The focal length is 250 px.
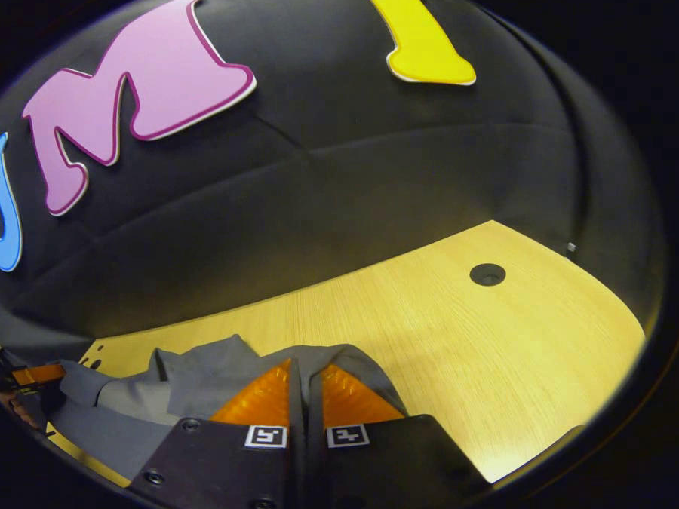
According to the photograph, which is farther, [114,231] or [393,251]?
[393,251]

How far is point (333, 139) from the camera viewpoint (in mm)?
250

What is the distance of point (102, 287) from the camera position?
0.264 metres

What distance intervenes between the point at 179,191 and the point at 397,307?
0.322m

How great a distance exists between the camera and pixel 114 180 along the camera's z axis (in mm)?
183

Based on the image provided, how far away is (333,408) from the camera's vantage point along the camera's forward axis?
0.086 m

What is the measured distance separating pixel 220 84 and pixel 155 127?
0.090 metres

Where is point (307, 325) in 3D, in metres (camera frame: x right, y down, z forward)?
(-0.043, 0.113, 0.324)

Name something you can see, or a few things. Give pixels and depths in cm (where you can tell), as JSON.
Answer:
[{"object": "table", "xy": [459, 341], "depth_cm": 23.0}, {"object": "grey garment", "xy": [180, 386]}]

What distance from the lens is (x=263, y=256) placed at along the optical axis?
32.8 cm

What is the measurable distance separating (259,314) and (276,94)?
355 mm

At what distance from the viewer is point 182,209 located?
0.244 metres

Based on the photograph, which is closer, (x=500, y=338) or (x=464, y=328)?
(x=500, y=338)

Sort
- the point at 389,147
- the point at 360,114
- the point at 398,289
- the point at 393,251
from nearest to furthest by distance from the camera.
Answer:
1. the point at 360,114
2. the point at 389,147
3. the point at 398,289
4. the point at 393,251

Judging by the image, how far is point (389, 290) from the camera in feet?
1.132

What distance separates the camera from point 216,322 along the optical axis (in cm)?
36.5

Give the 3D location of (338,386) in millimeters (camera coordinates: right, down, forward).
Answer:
(2, 76, 107)

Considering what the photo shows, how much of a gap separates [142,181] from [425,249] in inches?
17.24
